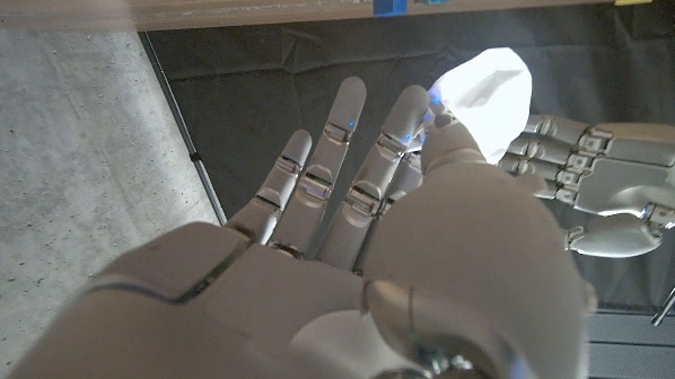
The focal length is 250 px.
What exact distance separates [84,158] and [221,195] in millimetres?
352

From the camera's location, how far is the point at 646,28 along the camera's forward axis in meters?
0.517

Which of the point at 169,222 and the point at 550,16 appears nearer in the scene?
the point at 550,16

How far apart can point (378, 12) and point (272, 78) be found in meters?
0.479

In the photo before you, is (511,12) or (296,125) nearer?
(511,12)

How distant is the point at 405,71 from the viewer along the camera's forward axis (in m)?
0.621

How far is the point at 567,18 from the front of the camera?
533mm

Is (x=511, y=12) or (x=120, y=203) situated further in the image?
(x=120, y=203)

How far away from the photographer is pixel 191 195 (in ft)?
3.061

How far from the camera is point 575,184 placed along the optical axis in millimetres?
268

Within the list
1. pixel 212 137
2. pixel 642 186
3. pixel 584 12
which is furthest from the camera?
pixel 212 137

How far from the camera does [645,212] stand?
230 mm

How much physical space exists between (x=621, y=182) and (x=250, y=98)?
2.446 feet

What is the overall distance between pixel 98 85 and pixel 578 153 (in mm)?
931

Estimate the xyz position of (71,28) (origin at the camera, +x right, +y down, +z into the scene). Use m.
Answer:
(-0.511, -0.285, 0.528)

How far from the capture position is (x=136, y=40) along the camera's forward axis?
700 mm

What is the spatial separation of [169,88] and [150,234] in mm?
395

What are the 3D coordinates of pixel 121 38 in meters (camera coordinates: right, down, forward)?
(-0.553, -0.356, 0.694)

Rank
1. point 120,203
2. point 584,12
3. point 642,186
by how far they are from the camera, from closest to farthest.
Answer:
point 642,186
point 584,12
point 120,203

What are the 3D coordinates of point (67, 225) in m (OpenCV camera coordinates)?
(-0.583, 0.073, 0.572)

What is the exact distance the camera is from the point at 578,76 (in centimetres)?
56.9

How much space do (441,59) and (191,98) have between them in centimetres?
68.1

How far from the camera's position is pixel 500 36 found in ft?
1.858
